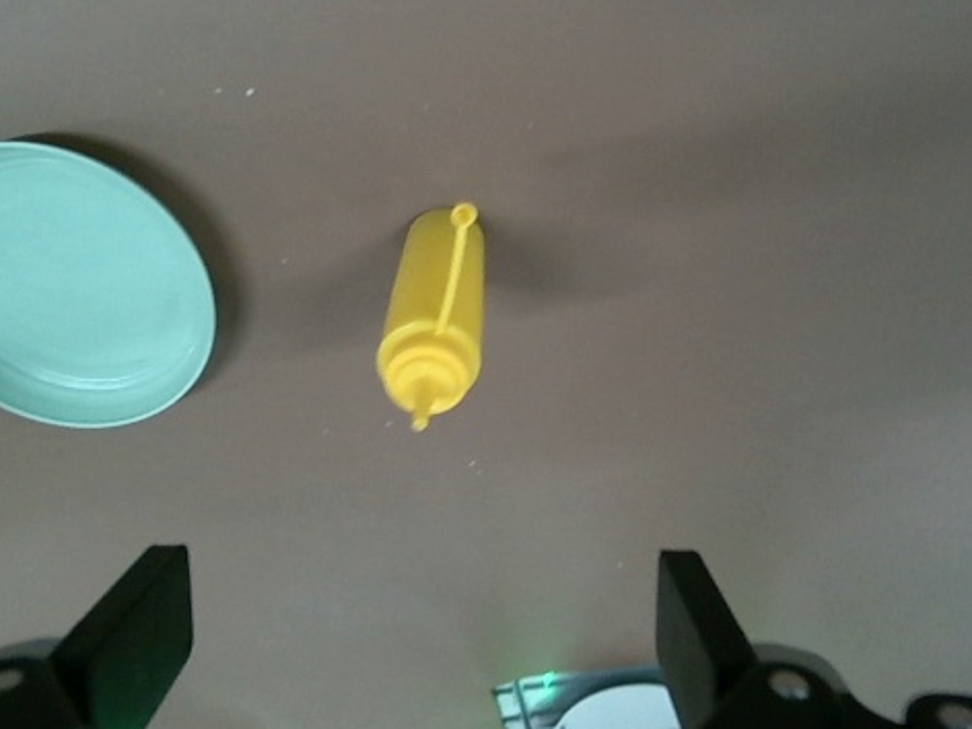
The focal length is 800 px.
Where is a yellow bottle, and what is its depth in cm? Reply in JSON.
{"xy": [427, 361], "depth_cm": 35.0}
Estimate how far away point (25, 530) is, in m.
0.61
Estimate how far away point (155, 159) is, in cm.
47.1
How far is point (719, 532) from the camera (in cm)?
59.5
